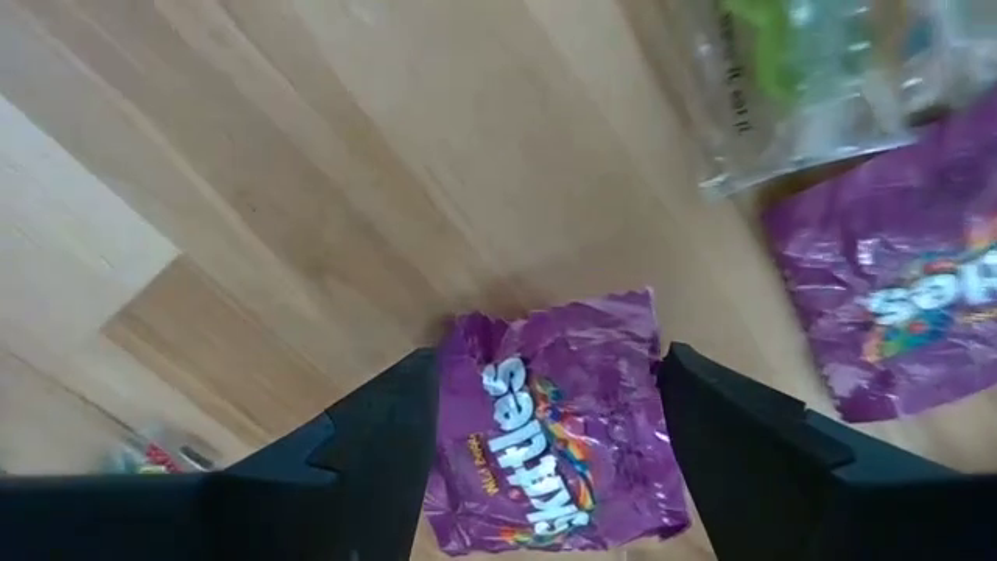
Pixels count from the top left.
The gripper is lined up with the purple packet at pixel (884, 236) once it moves 70 mm right and 27 mm up.
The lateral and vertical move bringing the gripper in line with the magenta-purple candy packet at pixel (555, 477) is 2 mm right and 31 mm down.
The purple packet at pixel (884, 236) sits 107 mm from the camera.
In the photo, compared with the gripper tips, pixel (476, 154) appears higher.
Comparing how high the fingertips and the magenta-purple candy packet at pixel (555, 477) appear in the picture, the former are higher.
